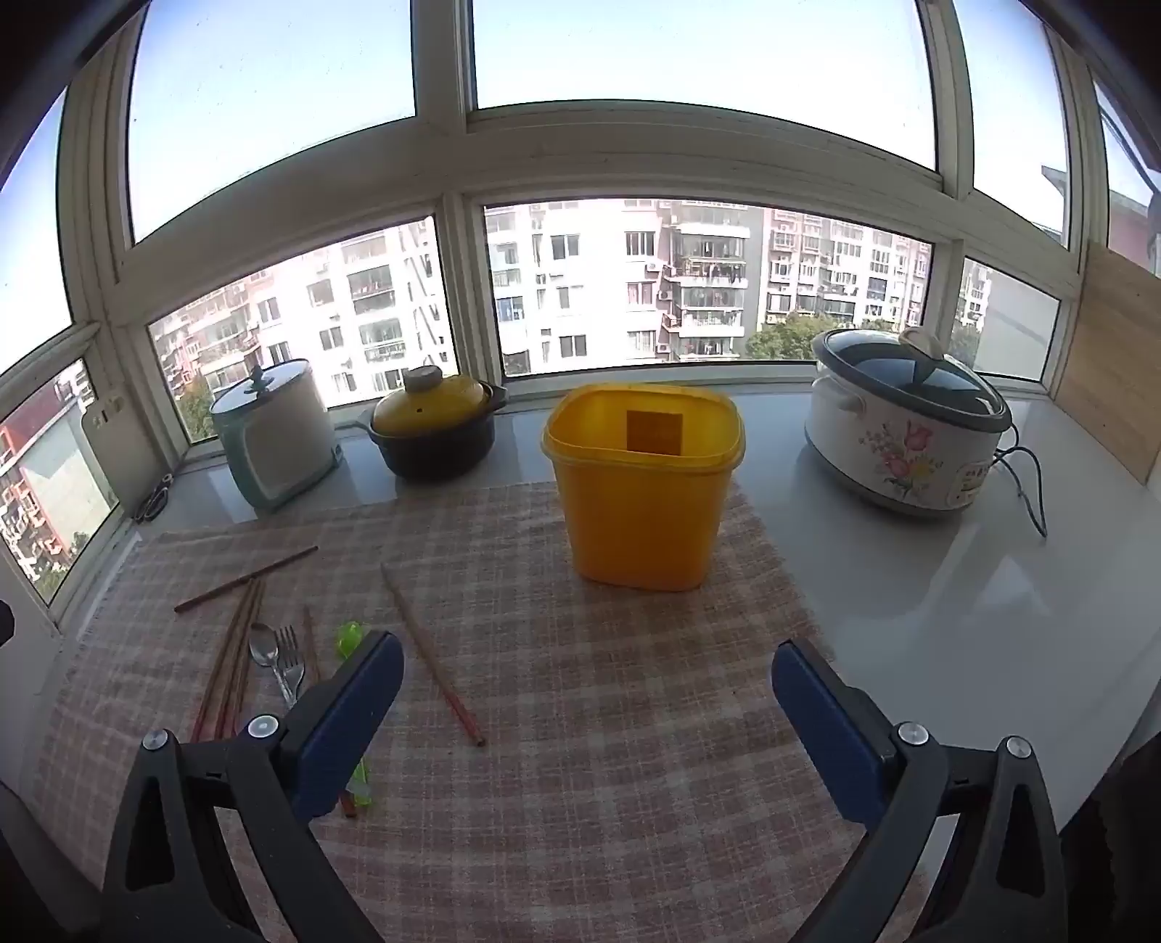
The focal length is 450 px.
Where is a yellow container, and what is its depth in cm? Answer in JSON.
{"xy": [643, 460], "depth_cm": 28.1}
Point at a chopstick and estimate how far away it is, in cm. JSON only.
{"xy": [417, 633], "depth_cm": 34.6}
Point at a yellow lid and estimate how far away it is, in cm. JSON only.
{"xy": [429, 404], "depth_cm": 48.0}
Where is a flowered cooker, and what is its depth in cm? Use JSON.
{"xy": [908, 423], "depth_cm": 34.9}
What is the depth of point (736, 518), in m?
0.43
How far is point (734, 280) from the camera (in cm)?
62.7
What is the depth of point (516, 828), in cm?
22.2
